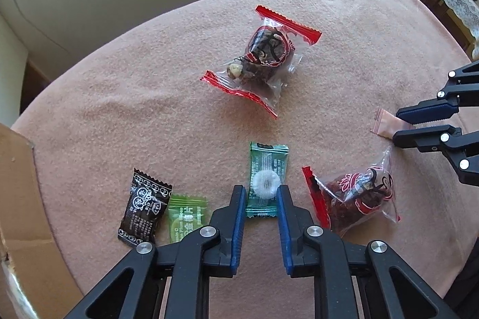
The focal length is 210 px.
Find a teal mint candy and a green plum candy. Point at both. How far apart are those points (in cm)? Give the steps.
Teal mint candy: pixel (267, 180), depth ≈ 12.5 cm
Green plum candy: pixel (187, 218), depth ≈ 10.9 cm
Offset in the image plane ≈ 5.1 cm
Depth offset = 12.5 − 10.9 = 1.6 cm
Total distance = √(offset in the image plane² + depth offset²) = √(5.1² + 1.6²) = 5.3 cm
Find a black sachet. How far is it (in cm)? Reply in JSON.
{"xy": [143, 208], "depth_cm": 10.4}
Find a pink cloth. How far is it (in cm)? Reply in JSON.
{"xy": [129, 102], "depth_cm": 12.8}
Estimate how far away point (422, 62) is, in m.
0.19
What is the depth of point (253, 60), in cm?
12.2
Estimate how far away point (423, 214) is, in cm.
13.2
